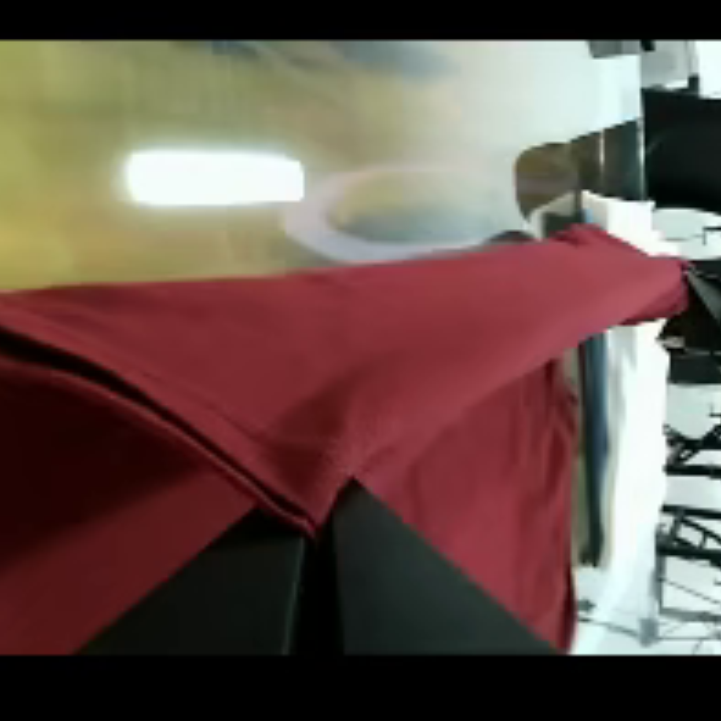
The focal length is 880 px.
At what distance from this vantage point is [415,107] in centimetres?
54.5

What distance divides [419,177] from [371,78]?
0.077m

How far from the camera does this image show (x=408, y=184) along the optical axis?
53.7 cm

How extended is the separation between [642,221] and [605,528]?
0.327 meters

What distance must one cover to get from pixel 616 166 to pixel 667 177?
967mm

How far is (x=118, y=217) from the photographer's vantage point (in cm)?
32.4

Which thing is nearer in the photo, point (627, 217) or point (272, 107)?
point (272, 107)

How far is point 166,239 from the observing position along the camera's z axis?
347 millimetres

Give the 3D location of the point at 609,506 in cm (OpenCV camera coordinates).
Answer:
(24.6, 14.5, 88.3)

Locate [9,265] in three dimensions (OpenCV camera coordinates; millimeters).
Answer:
(-114, -31, 280)

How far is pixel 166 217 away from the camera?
13.64 inches

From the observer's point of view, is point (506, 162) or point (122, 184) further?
point (506, 162)

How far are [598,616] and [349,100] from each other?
0.669 metres

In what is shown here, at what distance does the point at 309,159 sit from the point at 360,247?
66mm

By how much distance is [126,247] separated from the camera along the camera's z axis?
32.7 cm

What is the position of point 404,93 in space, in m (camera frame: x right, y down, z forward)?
(0.026, -0.161, 0.531)

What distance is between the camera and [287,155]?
423mm

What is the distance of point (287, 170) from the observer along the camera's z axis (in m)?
0.423

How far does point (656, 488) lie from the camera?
3.420ft

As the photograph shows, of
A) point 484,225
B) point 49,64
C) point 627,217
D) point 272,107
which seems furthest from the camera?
point 627,217

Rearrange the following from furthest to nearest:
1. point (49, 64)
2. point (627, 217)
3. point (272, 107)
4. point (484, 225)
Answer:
point (627, 217) → point (484, 225) → point (272, 107) → point (49, 64)

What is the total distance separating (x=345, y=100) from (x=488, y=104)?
0.212 metres

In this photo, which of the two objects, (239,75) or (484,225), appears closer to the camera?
(239,75)
